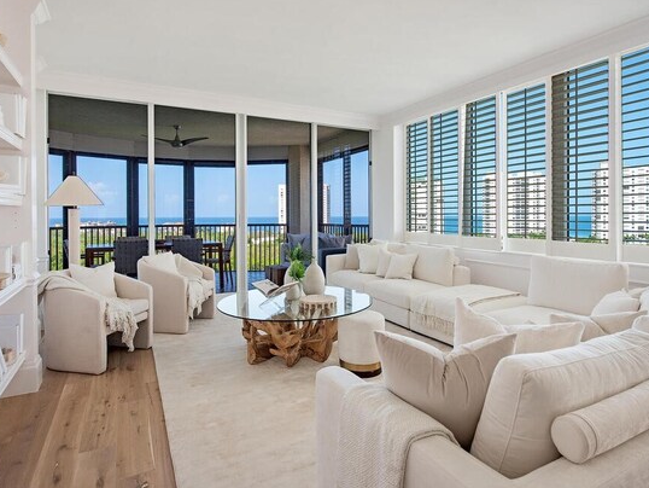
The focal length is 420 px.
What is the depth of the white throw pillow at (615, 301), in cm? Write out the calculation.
Opposite edges: (592, 309), (640, 305)
Actual span ≈ 29.4 cm
Span in the image = √((640 − 592)² + (309 − 305)²) = 48 px
Depth = focal length × actual span / span in the image = 420 × 29.4 / 48 = 257.2 cm
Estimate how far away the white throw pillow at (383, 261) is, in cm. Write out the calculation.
Opposite edges: (386, 249), (379, 277)
Actual span ≈ 35.0 cm
Span in the image = √((386 − 379)² + (277 − 249)²) = 29 px
Depth = focal length × actual span / span in the image = 420 × 35.0 / 29 = 506.9 cm
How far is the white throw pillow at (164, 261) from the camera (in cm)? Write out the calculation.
Opposite edges: (146, 260), (175, 261)
Actual span ≈ 31.0 cm
Span in the image = √((175 − 146)² + (261 − 260)²) = 29 px
Depth = focal length × actual span / span in the image = 420 × 31.0 / 29 = 449.0 cm
